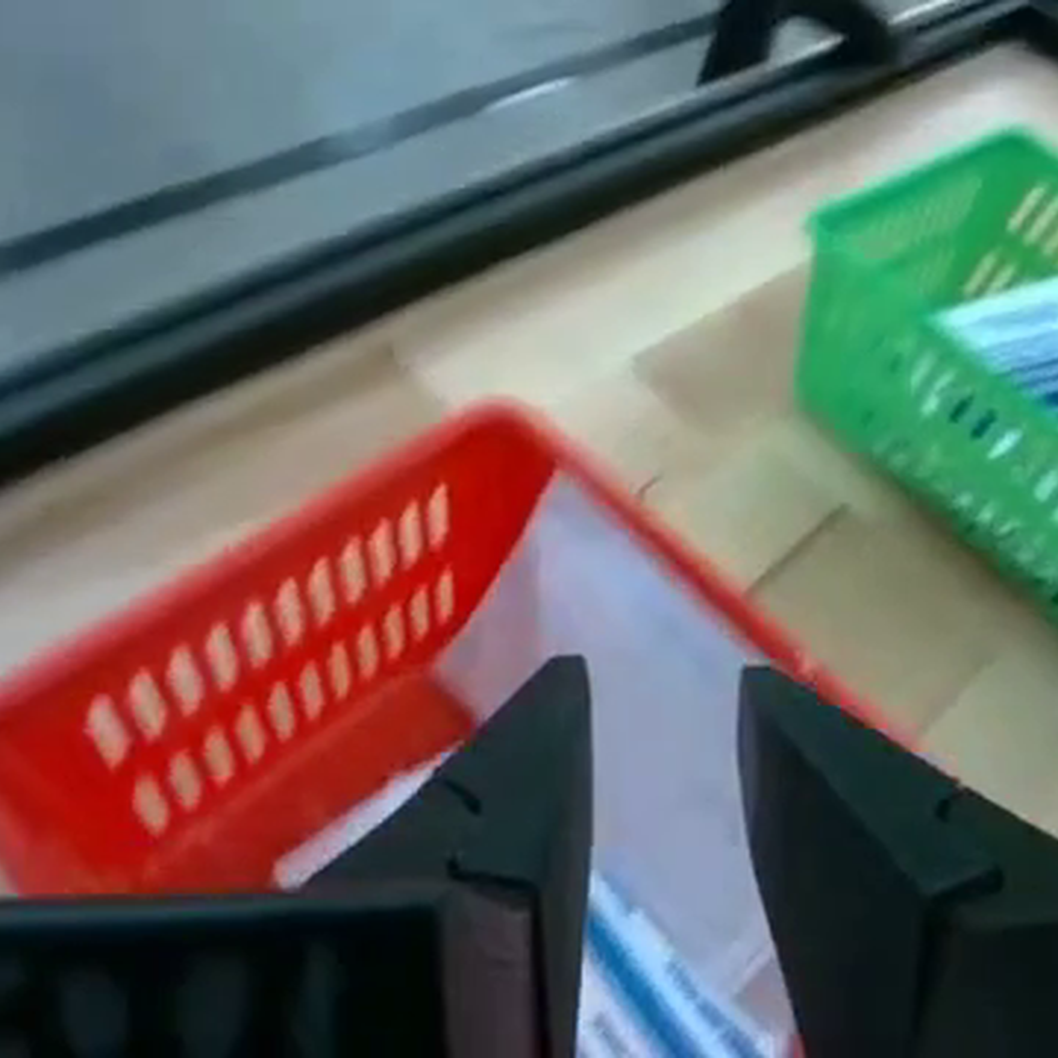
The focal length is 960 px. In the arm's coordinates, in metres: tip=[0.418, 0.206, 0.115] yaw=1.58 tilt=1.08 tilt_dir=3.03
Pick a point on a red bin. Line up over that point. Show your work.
Red bin: pixel (233, 706)
Where the gripper would land: (531, 968)
Gap right in the image ≈ -0.062 m
Gap up in the image ≈ 0.035 m
Image right, in the arm's axes = (cos(yaw), sin(yaw)) = (cos(1.58), sin(1.58)) = (-0.009, 1.000)
Image up, in the arm's axes = (-sin(yaw), cos(yaw)) = (-1.000, -0.009)
Move = gap right · image right + gap up · image up = -0.062 · (-0.009, 1.000) + 0.035 · (-1.000, -0.009) = (-0.034, -0.062) m
Goal = tip + move = (0.418, 0.206) + (-0.034, -0.062) = (0.384, 0.144) m
Distance to move = √((-0.034)² + (-0.062)²) = 0.071 m
Lined up before the move (within 0.02 m)? 0.071 ≥ 0.02, so no
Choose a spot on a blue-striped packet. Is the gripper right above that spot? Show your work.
Blue-striped packet: pixel (656, 985)
Where the gripper would land: (531, 968)
Gap right in the image ≈ 0.021 m
Gap up in the image ≈ -0.005 m
Image right, in the arm's axes = (cos(yaw), sin(yaw)) = (cos(1.58), sin(1.58)) = (-0.009, 1.000)
Image up, in the arm's axes = (-sin(yaw), cos(yaw)) = (-1.000, -0.009)
Move = gap right · image right + gap up · image up = 0.021 · (-0.009, 1.000) + (-0.005) · (-1.000, -0.009) = (0.005, 0.021) m
Goal = tip + move = (0.418, 0.206) + (0.005, 0.021) = (0.423, 0.227) m
Distance to move = √(0.005² + 0.021²) = 0.022 m
Lined up (within 0.02 m)? 0.022 ≥ 0.02, so no
